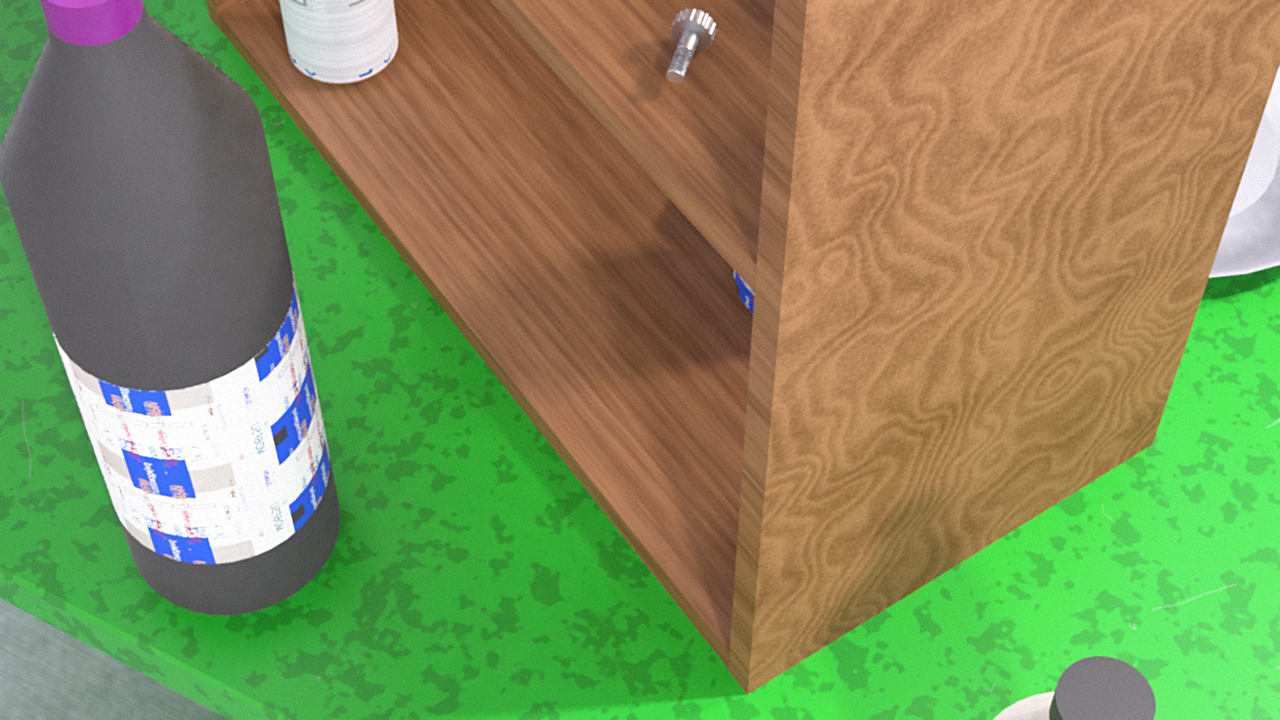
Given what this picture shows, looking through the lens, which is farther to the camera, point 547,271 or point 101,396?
point 547,271

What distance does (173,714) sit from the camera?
154.9 centimetres

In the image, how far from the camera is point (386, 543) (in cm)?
90.3

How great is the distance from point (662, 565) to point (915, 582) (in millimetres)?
104

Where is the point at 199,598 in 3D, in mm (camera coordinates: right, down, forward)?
(-178, 96, 873)

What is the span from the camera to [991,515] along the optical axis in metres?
0.881

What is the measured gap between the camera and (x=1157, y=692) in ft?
2.826

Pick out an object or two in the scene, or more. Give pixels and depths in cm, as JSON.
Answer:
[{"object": "bolt", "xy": [689, 40], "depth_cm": 70.8}]

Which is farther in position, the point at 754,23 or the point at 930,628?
the point at 930,628

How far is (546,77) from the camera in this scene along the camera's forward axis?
104.7cm

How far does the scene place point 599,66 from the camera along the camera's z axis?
0.715 metres

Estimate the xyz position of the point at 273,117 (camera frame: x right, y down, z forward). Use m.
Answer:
(-0.178, -0.117, 1.048)

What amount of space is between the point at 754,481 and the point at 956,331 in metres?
0.087

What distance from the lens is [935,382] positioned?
763 millimetres

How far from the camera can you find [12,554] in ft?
2.950

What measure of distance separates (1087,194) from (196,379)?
0.314 metres

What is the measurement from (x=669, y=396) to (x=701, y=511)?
6.0cm

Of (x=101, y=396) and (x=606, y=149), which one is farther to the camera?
(x=606, y=149)
